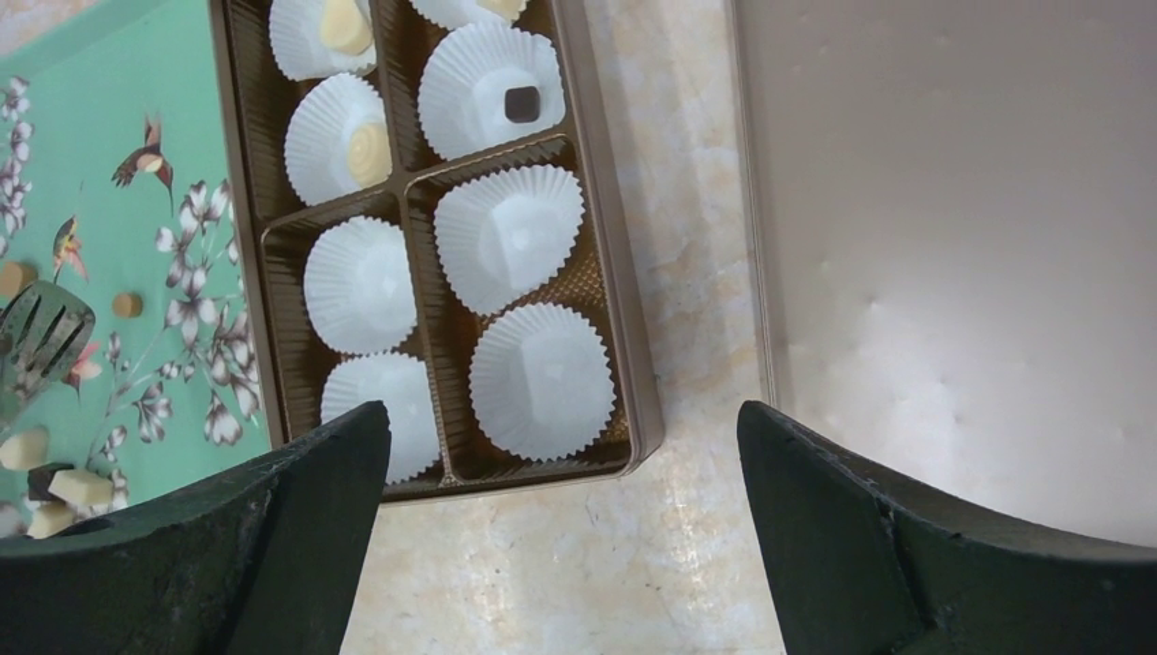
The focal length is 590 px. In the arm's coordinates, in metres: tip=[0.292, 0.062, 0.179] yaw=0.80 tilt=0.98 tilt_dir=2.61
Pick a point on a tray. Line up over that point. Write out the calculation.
Tray: at (479, 464)
Going straight down, the gripper lands at: (673, 393)
Offset right in the image ≈ -0.093 m
Offset up in the image ≈ -0.036 m
Image right, in the arm's axes = (cos(yaw), sin(yaw)) = (cos(0.80), sin(0.80)) = (0.697, 0.717)
Image up, in the arm's axes = (-sin(yaw), cos(yaw)) = (-0.717, 0.697)
Move = offset right × image right + offset up × image up = -0.093 × (0.697, 0.717) + (-0.036) × (-0.717, 0.697) = (-0.039, -0.092) m
New position = tip + move = (0.292, 0.062) + (-0.039, -0.092) = (0.253, -0.030) m
Distance to move = √((-0.039)² + (-0.092)²) = 0.100 m
Lined up to begin with (within 0.02 m)? 0.100 ≥ 0.02, so no
